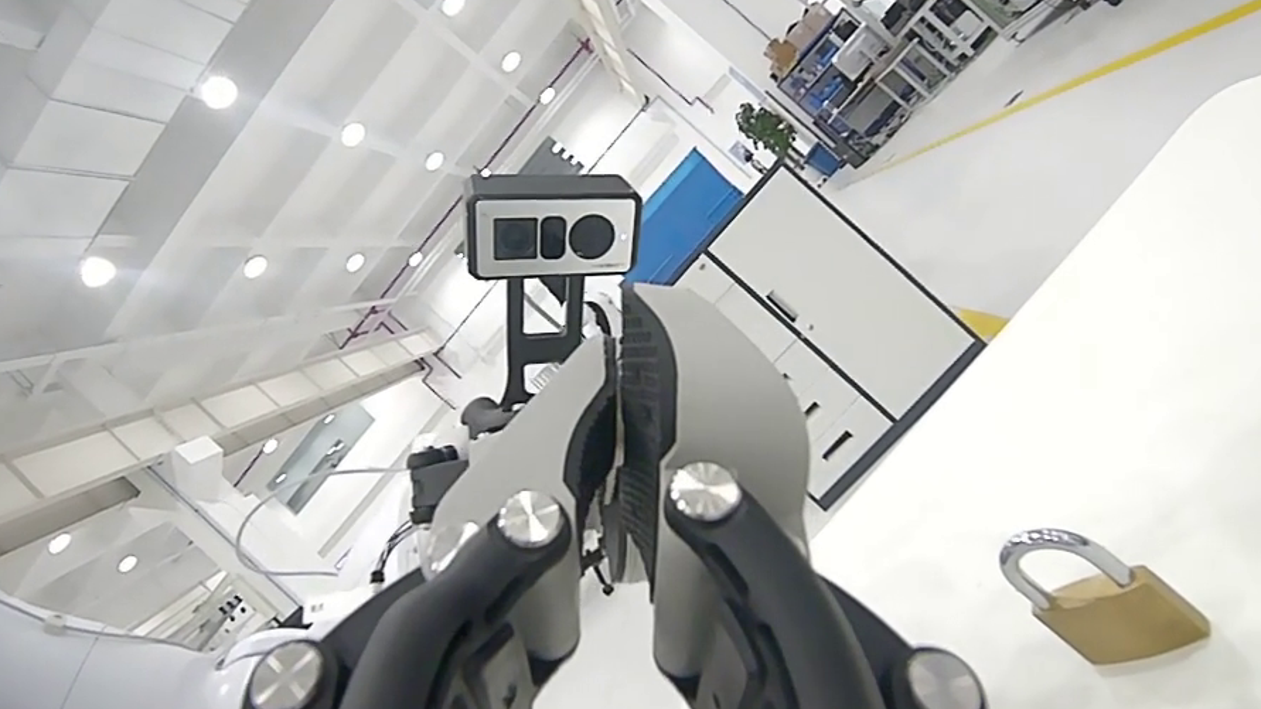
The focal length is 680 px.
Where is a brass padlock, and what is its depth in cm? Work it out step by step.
Pixel: (1111, 602)
Edge pixels: (1018, 533), (1167, 654)
Span in the image = √((1167 − 1018)² + (654 − 533)²) = 192 px
Real span ≈ 6.5 cm
Distance = focal length × real span / span in the image = 680 × 6.5 / 192 = 23.0 cm
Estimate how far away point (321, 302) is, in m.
6.127
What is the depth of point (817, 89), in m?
5.397
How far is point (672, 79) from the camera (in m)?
6.291
